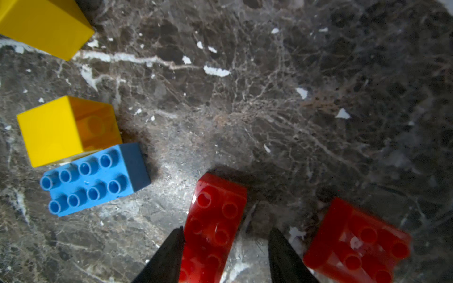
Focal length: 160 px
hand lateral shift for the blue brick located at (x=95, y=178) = 8.7 centimetres to the left
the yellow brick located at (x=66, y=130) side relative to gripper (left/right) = Left
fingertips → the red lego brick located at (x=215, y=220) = 1.1 centimetres
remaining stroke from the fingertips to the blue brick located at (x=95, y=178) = 2.2 centimetres
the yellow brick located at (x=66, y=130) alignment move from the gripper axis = 9.2 centimetres to the left and 5.4 centimetres up
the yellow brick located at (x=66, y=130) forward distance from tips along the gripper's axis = 2.2 centimetres
